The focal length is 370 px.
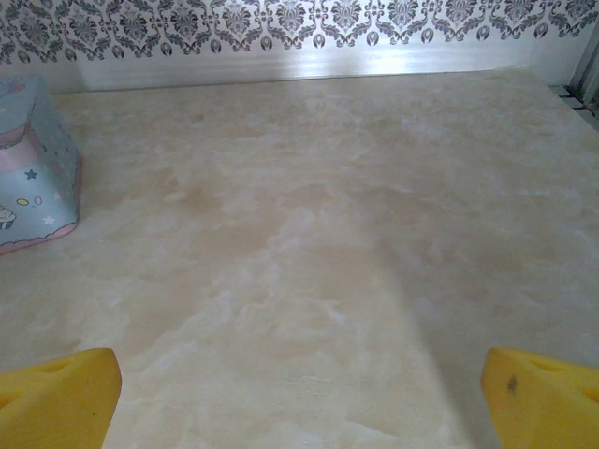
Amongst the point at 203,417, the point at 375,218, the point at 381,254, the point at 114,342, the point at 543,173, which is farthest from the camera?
the point at 543,173

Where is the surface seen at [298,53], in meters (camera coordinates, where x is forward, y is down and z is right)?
(0.423, -0.202, -0.002)

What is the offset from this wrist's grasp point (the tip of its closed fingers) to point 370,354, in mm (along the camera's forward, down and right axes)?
(92, 28, 35)

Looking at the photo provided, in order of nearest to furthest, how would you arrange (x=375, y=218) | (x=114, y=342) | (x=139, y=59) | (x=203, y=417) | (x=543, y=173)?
(x=203, y=417), (x=114, y=342), (x=375, y=218), (x=543, y=173), (x=139, y=59)

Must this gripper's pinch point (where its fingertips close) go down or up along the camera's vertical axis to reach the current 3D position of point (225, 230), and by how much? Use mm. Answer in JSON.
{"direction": "up", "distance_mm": 34}

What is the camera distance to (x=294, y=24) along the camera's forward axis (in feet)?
1.324

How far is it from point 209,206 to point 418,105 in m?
0.238

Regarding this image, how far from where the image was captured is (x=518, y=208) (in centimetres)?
25.6

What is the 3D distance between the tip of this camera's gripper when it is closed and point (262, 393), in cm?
9.4

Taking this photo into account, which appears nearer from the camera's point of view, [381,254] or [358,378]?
[358,378]

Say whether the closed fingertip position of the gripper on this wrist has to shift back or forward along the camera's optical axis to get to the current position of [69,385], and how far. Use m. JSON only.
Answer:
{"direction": "back", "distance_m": 0.018}

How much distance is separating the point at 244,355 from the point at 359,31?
0.368 m

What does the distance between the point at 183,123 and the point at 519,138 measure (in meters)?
0.318

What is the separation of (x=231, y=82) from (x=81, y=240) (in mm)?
275

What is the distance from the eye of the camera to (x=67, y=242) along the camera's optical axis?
260 mm

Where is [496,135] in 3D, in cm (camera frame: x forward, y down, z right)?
(32.5, -8.3, 17.5)

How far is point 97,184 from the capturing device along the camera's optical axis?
30.9 cm

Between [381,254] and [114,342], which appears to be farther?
[381,254]

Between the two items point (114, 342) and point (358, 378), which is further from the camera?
point (114, 342)

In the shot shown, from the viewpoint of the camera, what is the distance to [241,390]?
0.579 ft

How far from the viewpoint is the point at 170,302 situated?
21.7 cm

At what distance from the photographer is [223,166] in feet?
1.038

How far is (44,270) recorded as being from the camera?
24.2 centimetres

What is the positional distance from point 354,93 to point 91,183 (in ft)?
0.908

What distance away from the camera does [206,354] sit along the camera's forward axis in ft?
0.628

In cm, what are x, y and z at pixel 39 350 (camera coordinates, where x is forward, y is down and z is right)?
(19.9, 6.7, -14.2)

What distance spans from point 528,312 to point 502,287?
0.019 meters
